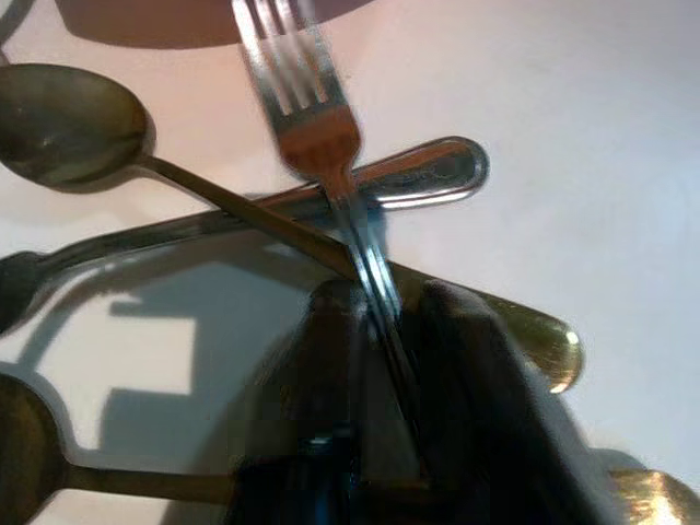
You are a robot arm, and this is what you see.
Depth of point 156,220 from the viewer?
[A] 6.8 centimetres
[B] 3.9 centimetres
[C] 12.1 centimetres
C
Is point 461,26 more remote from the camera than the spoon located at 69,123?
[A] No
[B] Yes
B
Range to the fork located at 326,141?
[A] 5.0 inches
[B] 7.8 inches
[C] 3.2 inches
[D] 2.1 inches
A
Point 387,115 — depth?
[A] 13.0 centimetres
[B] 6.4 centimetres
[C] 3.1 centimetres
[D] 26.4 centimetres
A
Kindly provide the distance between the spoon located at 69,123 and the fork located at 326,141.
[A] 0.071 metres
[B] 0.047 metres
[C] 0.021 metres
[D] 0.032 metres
A
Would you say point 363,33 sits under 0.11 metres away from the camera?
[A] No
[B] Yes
A
